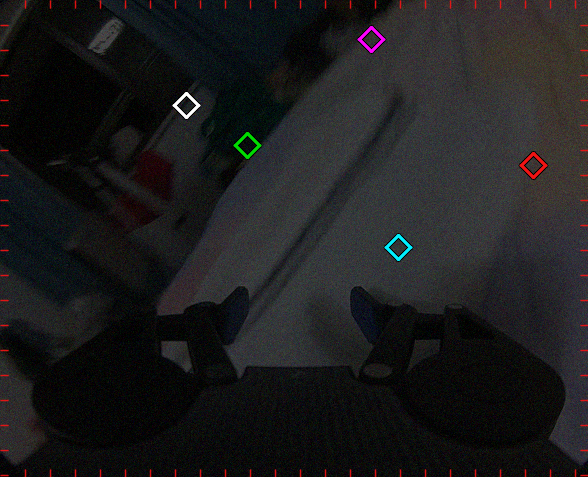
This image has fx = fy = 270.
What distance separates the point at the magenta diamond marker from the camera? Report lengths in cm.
43.1cm
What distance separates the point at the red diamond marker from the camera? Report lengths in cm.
14.8cm
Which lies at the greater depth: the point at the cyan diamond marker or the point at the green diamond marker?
the point at the green diamond marker
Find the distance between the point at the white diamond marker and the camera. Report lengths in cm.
138.9cm
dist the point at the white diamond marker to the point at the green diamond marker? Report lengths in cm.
65.9cm
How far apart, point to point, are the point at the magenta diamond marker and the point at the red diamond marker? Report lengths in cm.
43.2cm
